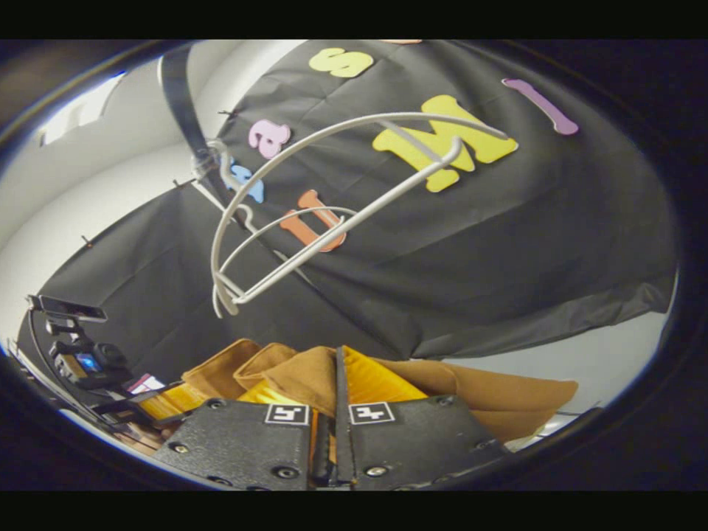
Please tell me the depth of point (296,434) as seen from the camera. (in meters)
0.057 m
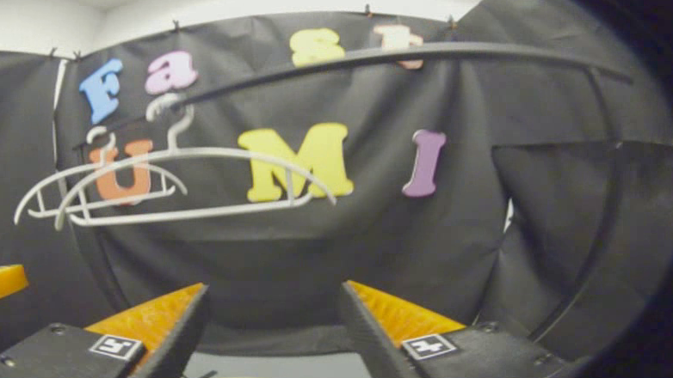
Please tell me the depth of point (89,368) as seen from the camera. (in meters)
0.041 m
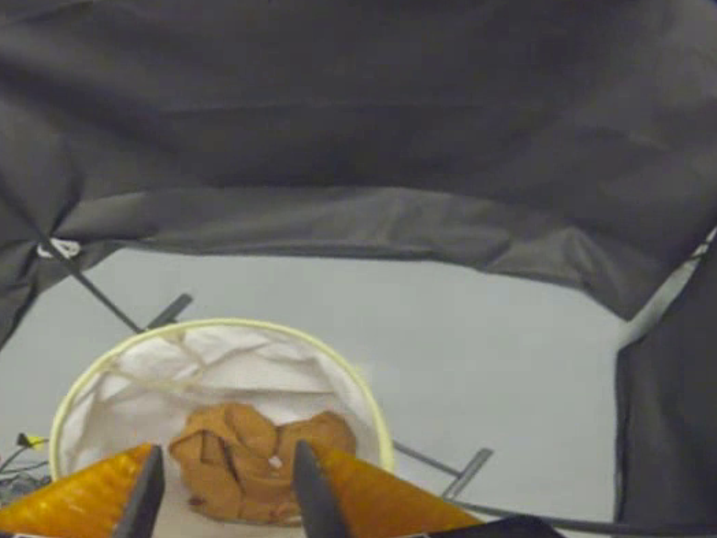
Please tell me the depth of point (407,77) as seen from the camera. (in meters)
0.841 m
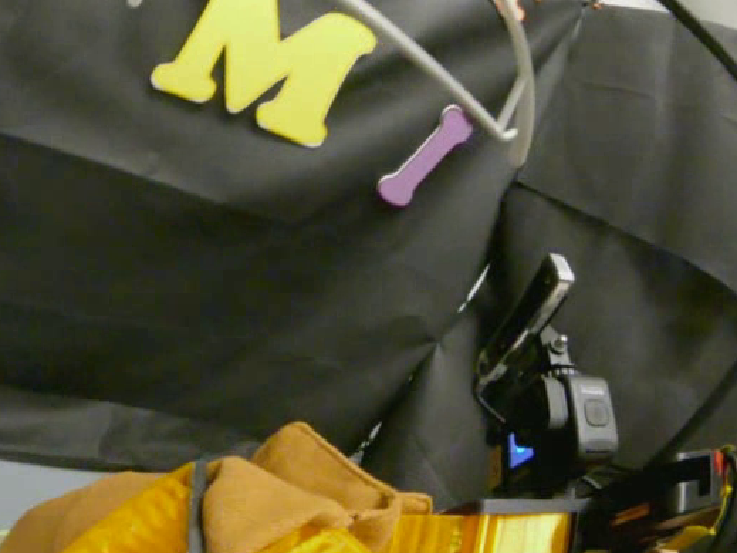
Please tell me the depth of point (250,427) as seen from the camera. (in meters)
0.939 m
